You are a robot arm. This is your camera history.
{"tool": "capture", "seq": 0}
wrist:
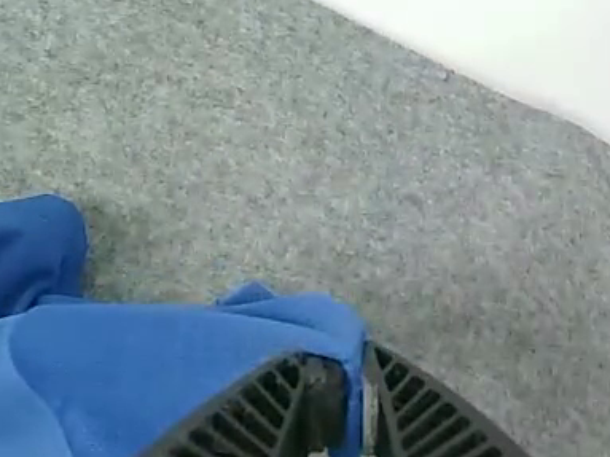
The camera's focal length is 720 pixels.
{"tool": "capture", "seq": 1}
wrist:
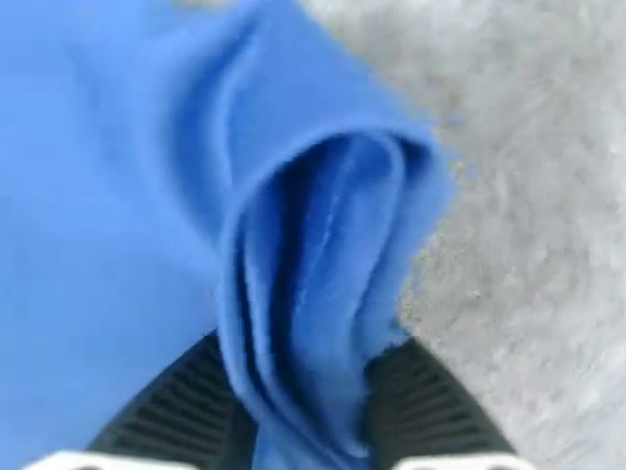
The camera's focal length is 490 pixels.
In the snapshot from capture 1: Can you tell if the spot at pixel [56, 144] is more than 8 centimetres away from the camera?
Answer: Yes
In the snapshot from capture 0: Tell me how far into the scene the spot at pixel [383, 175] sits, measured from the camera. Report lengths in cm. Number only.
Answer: 39.8
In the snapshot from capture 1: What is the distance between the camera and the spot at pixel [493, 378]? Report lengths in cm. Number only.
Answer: 19.4
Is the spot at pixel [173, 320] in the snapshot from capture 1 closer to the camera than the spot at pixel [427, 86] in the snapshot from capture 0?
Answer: Yes
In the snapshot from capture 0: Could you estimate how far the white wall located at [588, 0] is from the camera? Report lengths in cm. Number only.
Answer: 36.8
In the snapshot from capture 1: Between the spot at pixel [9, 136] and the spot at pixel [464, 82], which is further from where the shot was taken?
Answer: spot at pixel [464, 82]
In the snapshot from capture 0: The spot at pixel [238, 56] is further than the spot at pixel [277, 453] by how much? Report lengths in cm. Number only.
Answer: 30.4
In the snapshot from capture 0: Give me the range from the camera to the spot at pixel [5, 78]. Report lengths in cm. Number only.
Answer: 38.2
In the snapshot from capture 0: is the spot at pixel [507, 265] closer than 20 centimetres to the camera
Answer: No
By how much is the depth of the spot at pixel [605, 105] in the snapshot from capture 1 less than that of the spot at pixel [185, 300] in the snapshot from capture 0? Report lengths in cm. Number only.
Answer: 18.9
